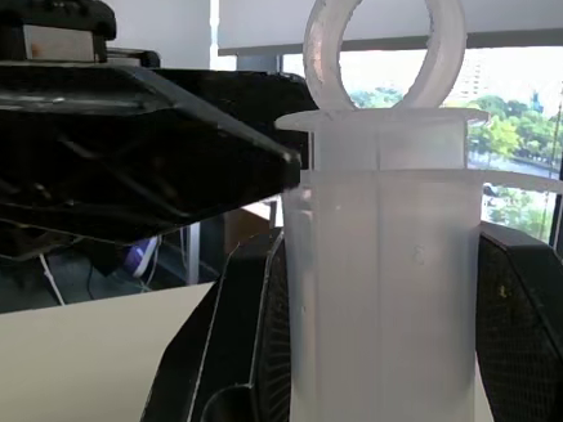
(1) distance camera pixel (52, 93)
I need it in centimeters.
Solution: Close to 7.6 centimeters.
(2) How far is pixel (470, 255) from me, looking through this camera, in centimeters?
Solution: 8.1 centimeters, roughly.
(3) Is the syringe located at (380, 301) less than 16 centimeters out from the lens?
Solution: Yes.
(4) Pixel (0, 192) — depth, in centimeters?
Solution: It's 8.8 centimeters away.
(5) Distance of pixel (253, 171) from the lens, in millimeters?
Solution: Estimated at 71 millimeters.
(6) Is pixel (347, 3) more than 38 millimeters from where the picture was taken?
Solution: Yes.
